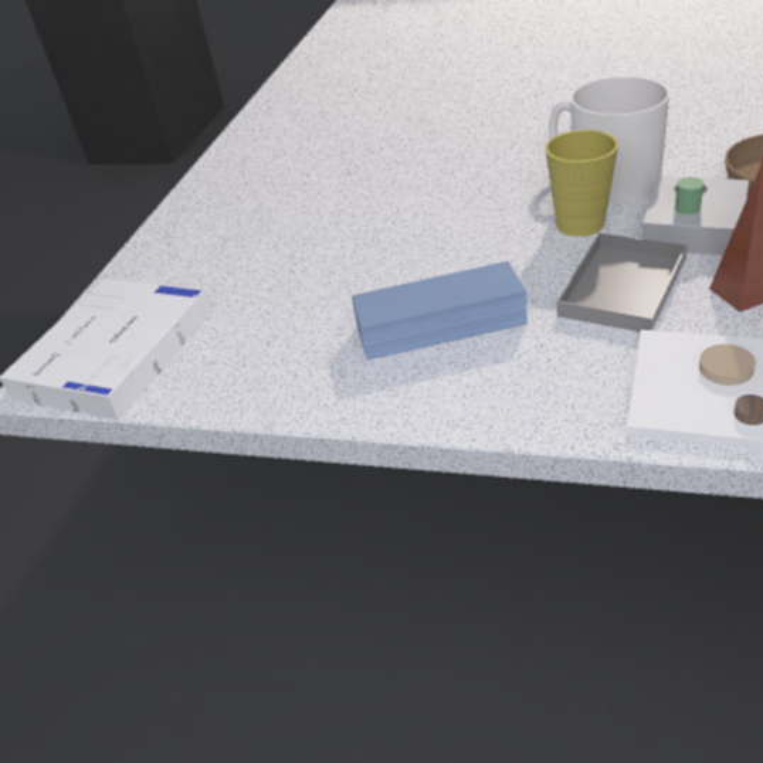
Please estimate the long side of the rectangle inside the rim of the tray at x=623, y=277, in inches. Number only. 5
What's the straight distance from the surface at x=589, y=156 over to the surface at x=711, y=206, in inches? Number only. 5
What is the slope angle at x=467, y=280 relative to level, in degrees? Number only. 0
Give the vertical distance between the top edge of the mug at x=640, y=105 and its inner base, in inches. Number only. 4
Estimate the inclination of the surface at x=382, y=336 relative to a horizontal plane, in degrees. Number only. 90
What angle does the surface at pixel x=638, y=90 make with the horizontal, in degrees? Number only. 90
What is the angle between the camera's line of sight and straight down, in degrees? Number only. 51
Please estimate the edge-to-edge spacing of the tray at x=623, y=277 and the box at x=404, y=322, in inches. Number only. 1
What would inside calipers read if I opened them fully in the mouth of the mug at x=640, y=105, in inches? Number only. 4
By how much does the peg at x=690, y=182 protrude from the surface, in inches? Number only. 1
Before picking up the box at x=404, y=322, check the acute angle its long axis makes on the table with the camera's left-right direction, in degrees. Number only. 11
